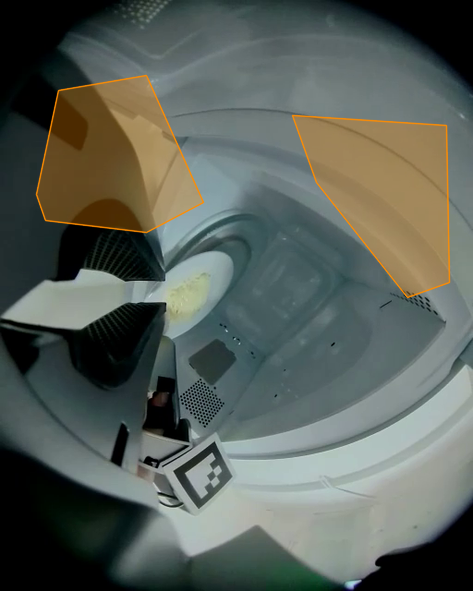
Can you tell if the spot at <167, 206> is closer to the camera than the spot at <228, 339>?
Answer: yes
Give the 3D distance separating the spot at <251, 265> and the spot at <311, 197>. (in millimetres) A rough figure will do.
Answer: 245mm
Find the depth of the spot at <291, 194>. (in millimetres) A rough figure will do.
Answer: 75mm
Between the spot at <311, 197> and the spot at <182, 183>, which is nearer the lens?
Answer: the spot at <311, 197>
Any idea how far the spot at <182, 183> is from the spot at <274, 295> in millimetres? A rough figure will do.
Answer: 299mm
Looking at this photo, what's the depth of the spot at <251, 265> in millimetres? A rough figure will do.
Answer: 307mm
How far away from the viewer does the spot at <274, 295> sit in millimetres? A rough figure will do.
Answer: 338mm
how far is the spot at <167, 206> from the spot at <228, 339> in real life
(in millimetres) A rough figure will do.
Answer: 320mm
